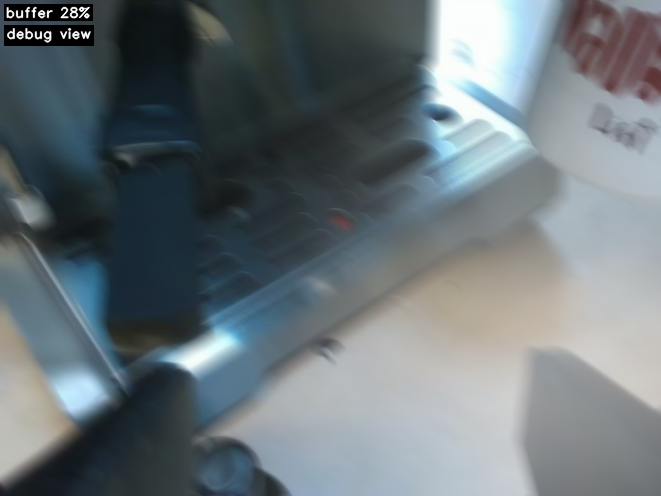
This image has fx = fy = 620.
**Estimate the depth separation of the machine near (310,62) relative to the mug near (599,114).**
Around 17.4 cm deeper.

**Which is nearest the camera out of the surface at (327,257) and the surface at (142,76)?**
That's the surface at (142,76).

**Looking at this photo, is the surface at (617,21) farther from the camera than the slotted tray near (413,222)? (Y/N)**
N

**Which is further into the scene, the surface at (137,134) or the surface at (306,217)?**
The surface at (306,217) is deeper.

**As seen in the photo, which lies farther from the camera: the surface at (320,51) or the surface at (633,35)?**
It would be the surface at (320,51).

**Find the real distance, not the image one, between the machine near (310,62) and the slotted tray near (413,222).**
roughly 12.1 cm

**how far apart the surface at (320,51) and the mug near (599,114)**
About 21.3 cm, straight-line.

